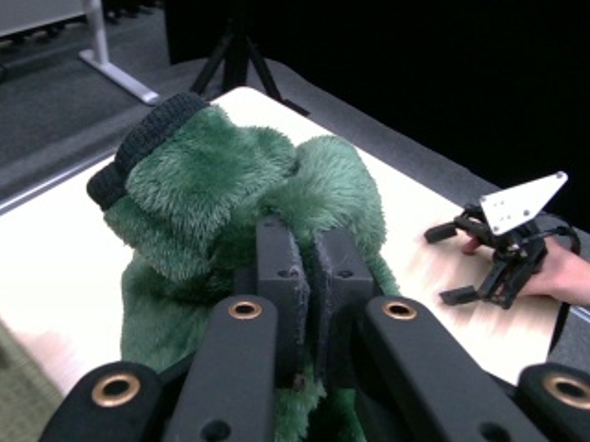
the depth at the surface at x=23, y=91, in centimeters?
The surface at x=23, y=91 sits about 155.1 centimeters away.
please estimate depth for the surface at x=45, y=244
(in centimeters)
Roughly 43.7 centimeters from the viewpoint.
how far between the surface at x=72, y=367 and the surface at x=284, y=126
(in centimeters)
Roughly 47.0 centimeters.
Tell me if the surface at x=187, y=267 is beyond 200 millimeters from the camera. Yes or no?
No
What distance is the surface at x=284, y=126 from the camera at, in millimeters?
Approximately 671 millimeters.
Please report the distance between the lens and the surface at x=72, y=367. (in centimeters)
About 36.3 centimeters from the camera.
